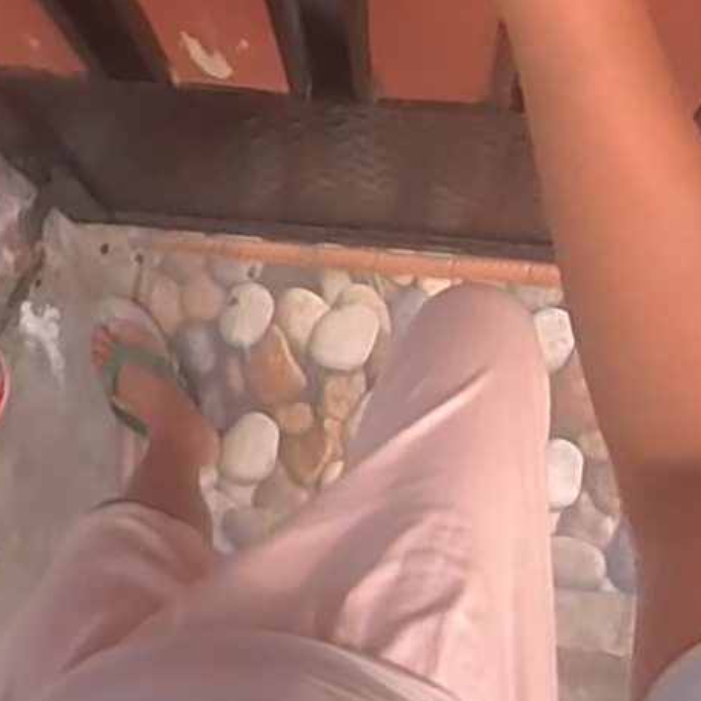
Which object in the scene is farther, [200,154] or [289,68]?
[200,154]

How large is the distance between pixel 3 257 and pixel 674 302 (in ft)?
4.478

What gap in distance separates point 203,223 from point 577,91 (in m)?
1.079

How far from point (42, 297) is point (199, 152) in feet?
1.203

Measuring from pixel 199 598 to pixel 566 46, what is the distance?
421 mm

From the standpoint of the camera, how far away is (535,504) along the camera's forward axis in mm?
694

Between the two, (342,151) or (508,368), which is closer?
(508,368)

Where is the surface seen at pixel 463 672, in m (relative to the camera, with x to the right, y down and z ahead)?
(0.064, 0.182, 0.590)

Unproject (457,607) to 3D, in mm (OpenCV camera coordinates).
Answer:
(62, 149, 601)

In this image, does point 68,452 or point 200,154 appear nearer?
point 200,154

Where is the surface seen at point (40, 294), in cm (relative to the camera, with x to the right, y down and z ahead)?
(-43.5, -8.0, 147.0)

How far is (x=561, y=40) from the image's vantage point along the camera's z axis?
29.3 centimetres

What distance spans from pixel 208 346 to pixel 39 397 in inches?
10.44

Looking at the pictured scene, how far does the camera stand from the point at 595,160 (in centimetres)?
31.0

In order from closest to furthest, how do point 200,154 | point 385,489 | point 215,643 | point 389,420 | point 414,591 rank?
point 215,643
point 414,591
point 385,489
point 389,420
point 200,154

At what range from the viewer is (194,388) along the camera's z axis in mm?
1370

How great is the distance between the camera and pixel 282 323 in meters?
1.370

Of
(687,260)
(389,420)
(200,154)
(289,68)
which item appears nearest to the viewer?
(687,260)

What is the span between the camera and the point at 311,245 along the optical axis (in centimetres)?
134.7

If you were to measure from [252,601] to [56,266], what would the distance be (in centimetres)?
92.7

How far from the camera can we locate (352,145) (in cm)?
100.0

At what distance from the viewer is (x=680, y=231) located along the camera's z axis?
31.2 centimetres

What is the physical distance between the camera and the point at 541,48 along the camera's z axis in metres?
0.296
